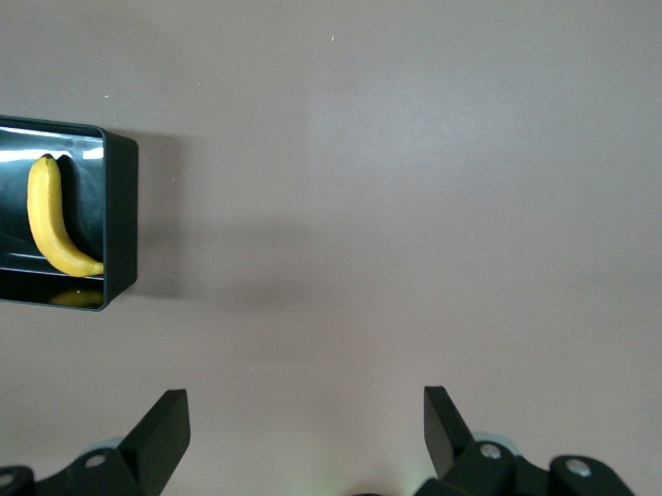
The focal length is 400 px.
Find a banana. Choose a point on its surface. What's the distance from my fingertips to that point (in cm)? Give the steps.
Where the fingertips would meet: pixel (307, 395), depth ≈ 16.4 cm
Banana: pixel (54, 242), depth ≈ 56.3 cm
Forward = object depth - fingertip depth = 56.3 - 16.4 = 39.9 cm
Right of the fingertips ≈ -38.6 cm
Down from the fingertips ≈ -7.0 cm
Distance = sqrt(forward^2 + right^2 + down^2) = sqrt(39.9^2 + (-38.6)^2 + (-7.0)^2) = 56.0 cm
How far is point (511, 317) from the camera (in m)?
0.618
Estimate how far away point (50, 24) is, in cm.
55.6
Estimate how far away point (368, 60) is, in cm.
55.3
